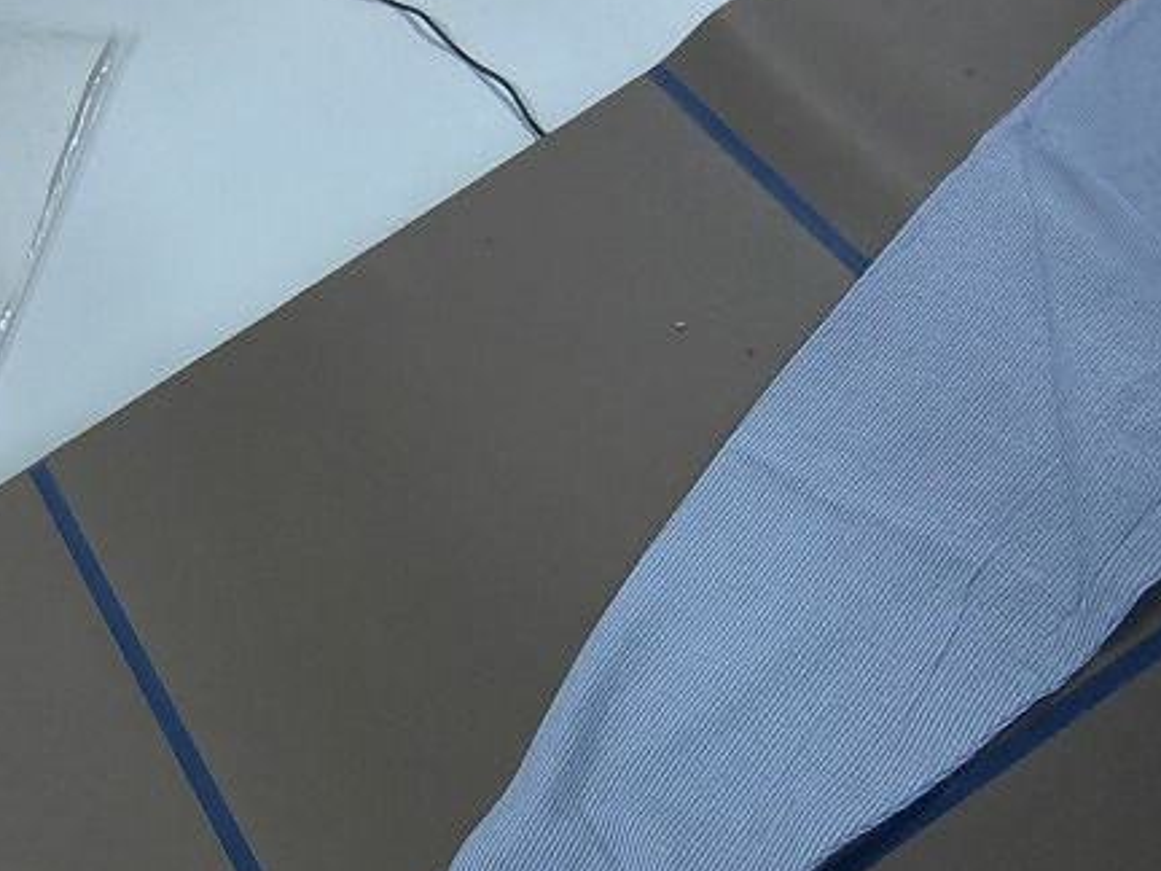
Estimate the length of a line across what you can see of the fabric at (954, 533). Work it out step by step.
Physical span: about 18.8 cm
Edges: (790, 364), (1080, 663)
Span in the image = sqrt((1080 - 790)^2 + (663 - 364)^2) = 417 px
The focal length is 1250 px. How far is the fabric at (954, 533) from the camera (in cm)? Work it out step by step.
Distance = focal length * physical span / span in the image = 1250 * 18.8 / 417 = 56.4 cm
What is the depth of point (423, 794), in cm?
55.4
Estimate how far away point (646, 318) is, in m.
0.630
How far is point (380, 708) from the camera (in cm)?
57.3
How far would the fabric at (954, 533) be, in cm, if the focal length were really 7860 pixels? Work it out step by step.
Distance = focal length * physical span / span in the image = 7860 * 18.8 / 417 = 354.4 cm
